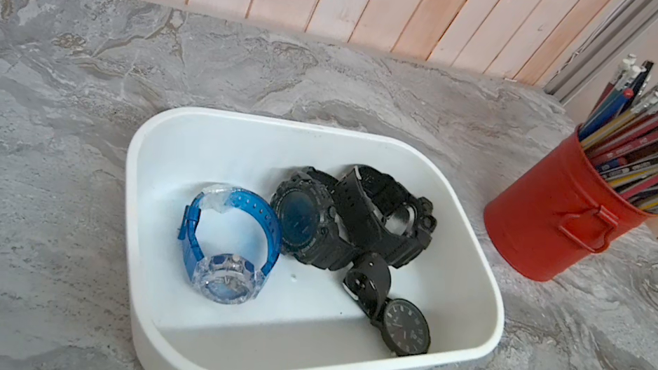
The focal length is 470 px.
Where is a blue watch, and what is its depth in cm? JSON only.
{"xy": [223, 275], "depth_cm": 27.1}
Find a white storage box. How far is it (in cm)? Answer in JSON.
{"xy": [298, 337], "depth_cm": 30.5}
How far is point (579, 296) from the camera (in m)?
0.468
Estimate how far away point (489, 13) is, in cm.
60.9
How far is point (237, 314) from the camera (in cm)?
29.7
